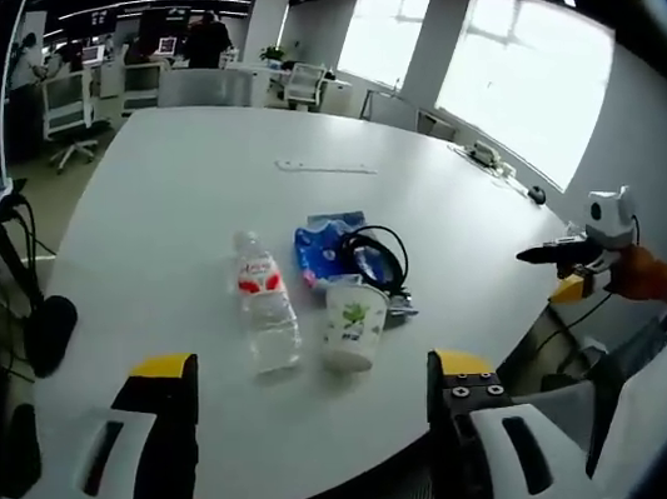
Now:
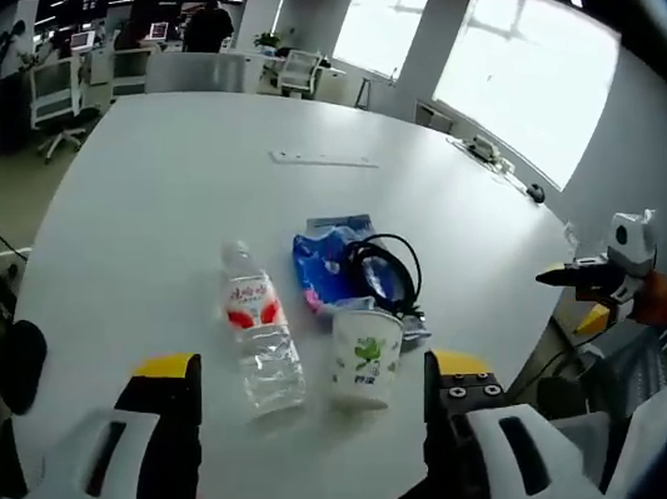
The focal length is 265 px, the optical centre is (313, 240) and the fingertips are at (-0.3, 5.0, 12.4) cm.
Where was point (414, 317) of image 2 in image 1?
[402, 297]
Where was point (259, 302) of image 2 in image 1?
[264, 274]
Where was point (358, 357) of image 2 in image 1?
[345, 319]
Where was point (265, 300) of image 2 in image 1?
[270, 273]
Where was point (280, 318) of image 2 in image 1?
[282, 287]
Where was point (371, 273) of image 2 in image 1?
[363, 260]
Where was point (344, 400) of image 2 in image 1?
[334, 358]
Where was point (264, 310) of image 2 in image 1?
[269, 280]
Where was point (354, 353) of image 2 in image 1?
[342, 316]
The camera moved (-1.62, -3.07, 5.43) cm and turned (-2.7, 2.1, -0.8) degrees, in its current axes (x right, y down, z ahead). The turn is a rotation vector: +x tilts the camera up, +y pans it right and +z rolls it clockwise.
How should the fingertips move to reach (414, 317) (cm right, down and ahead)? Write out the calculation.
Same point in image 1: (402, 297)
Lens distortion: too large to triangulate
Estimated depth ≈ 30.0 cm
Right of the camera ≈ 12.5 cm
Down from the camera ≈ 9.4 cm
Offset = (right, down, depth) - fingertips = (12.5, 9.4, 30.0) - (-0.3, 5.0, 12.4) = (12.8, 4.4, 17.6) cm
Would the fingertips close on that exact spot? no
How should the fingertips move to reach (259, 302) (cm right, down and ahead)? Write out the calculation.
Same point in image 1: (264, 274)
Lens distortion: small
Without the rotation = (264, 274) rotated by (2.7, -2.1, 0.8) degrees = (254, 261)
Parallax in y = 261 - 302 = -41 px
Pixels from centre = 261 - 240 = 21 px
Depth = (focal length * move down - pixels from centre * move ahead) / parallax = (265 * (-3.07) - 21 * 5.43) / (-41) = (-813.55 - 114.03) / (-41) = -927.58 / (-41) = 22.6 cm
Right of the camera ≈ -4.8 cm
Down from the camera ≈ 5.4 cm
Offset = (right, down, depth) - fingertips = (-4.8, 5.4, 22.6) - (-0.3, 5.0, 12.4) = (-4.5, 0.4, 10.2) cm
Would the fingertips close on that exact spot? no
